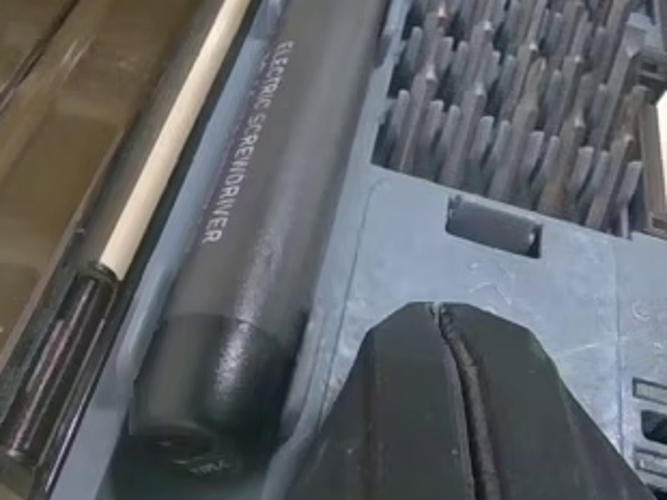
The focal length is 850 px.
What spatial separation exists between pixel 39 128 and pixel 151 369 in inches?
2.19

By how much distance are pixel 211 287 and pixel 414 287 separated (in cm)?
2.8

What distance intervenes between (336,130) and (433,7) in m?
0.04

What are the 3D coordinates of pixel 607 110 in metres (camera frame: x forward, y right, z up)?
(0.145, 0.047, 0.024)

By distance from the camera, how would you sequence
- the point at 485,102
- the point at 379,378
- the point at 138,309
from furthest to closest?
the point at 485,102
the point at 138,309
the point at 379,378

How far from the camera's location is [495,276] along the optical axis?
0.12 m

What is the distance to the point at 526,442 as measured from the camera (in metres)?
0.07

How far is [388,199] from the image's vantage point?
0.12 m

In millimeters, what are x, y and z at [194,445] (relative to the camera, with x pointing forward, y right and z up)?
(90, -15, -21)

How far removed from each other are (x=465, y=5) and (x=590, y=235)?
54mm

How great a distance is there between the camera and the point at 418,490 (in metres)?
0.06

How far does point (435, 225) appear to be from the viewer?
0.396 ft

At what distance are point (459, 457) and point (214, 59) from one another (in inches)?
3.64

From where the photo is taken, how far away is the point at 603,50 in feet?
0.51

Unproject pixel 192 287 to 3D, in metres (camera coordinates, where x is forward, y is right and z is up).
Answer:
(0.101, -0.017, -0.005)

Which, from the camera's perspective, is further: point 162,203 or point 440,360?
point 162,203

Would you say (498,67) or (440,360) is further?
(498,67)

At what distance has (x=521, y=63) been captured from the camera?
0.15 metres

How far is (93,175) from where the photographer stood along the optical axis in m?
0.13

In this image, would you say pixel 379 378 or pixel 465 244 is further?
pixel 465 244

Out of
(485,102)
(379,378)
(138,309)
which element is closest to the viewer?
(379,378)

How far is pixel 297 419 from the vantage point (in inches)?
3.87

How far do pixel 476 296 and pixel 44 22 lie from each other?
0.291ft
